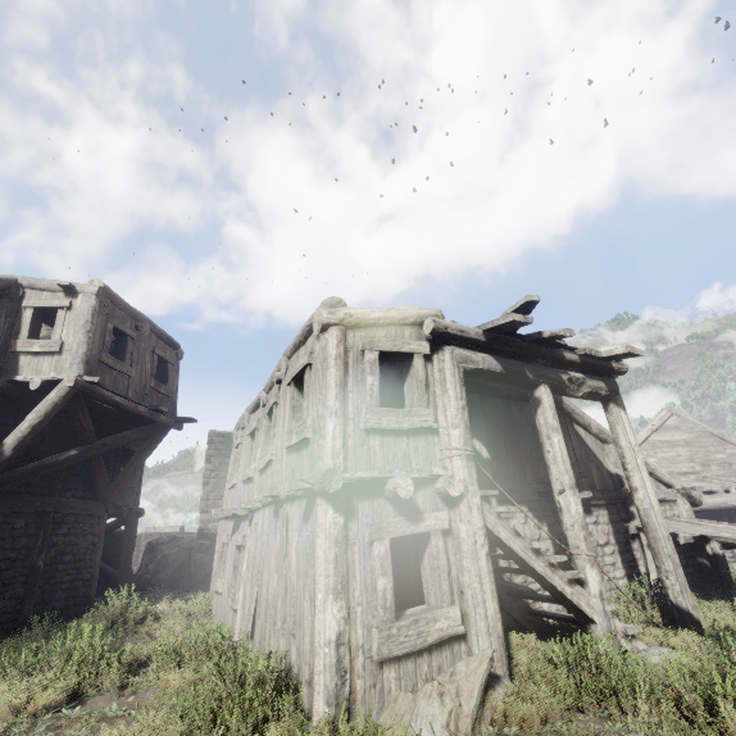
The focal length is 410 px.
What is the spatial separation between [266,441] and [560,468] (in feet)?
20.1

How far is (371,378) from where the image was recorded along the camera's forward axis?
6.54 m

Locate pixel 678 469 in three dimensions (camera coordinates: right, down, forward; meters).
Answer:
(13.90, 4.55, 18.23)

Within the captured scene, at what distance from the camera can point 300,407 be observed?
7.56m

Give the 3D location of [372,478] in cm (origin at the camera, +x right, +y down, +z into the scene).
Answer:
(7, 153, 572)

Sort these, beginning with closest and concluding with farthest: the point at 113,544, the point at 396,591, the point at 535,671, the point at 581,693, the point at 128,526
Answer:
the point at 581,693 < the point at 535,671 < the point at 396,591 < the point at 128,526 < the point at 113,544

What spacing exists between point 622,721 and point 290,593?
4133 mm

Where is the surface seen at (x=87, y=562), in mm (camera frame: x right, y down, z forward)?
(-8742, 6068, 13186)

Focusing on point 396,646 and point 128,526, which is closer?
point 396,646

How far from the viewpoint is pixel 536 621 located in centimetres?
831

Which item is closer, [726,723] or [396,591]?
[726,723]

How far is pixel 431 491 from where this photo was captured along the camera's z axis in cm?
635

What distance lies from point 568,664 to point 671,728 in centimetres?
123

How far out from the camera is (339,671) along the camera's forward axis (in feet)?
15.7

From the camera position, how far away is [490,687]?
193 inches

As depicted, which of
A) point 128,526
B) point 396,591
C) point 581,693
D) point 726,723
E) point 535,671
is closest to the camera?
point 726,723

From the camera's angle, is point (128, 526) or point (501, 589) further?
point (128, 526)

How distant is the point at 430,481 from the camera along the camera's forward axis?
6406mm

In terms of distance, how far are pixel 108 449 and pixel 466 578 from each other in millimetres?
11449

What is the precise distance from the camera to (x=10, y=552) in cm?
1069

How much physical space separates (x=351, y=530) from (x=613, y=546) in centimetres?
829

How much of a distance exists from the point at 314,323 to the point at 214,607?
9.37m

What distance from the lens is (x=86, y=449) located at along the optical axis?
39.4ft
